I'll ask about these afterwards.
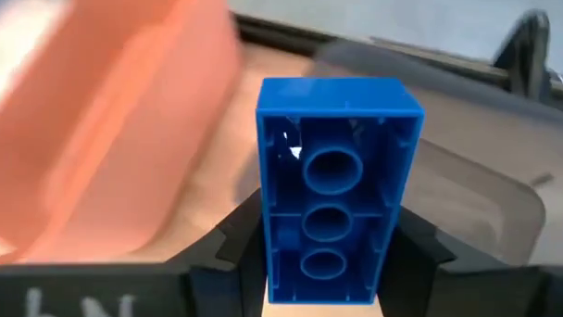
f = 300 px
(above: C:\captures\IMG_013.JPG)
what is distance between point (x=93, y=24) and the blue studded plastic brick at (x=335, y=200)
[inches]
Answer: 13.5 inches
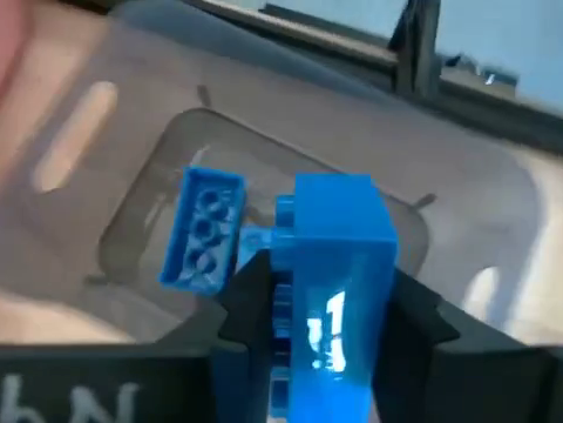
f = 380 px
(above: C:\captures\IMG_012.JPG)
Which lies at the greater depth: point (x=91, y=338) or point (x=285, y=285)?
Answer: point (x=91, y=338)
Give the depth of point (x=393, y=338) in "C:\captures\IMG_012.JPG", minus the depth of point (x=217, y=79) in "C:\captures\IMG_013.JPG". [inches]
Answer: -7.1 inches
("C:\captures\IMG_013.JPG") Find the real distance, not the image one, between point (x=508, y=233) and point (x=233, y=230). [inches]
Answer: 7.4 inches
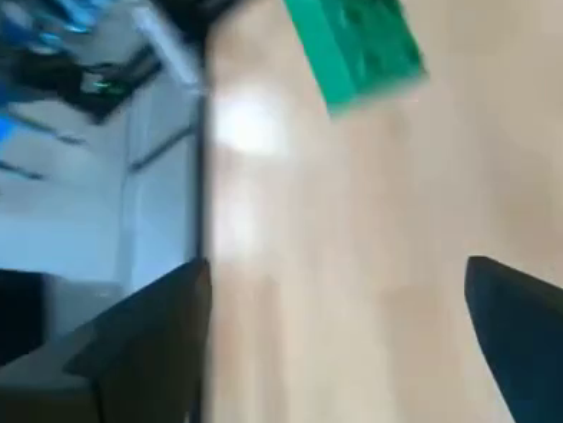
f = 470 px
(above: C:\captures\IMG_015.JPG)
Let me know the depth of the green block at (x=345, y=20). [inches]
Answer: 5.6 inches
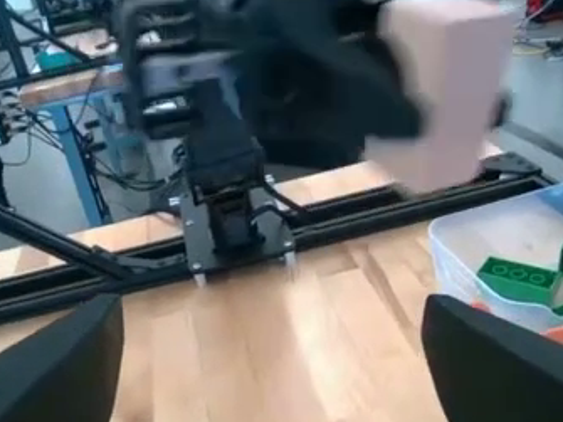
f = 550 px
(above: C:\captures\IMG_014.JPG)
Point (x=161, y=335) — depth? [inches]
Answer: 21.4 inches
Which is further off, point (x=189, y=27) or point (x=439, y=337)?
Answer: point (x=189, y=27)
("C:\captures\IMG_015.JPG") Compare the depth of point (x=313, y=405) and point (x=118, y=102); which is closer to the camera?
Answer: point (x=313, y=405)
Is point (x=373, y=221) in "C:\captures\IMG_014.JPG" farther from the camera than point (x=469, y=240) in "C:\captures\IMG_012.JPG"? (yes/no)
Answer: yes
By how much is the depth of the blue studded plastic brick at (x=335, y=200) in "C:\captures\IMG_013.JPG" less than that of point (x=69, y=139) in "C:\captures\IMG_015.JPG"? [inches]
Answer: 121.5 inches
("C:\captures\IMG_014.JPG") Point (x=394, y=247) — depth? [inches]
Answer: 24.6 inches
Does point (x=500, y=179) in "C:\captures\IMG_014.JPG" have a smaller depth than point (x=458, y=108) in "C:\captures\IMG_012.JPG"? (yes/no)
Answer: no
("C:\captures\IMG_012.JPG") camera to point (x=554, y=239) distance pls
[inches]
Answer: 8.0 inches
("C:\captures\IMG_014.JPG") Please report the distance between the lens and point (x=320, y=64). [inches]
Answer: 8.4 inches
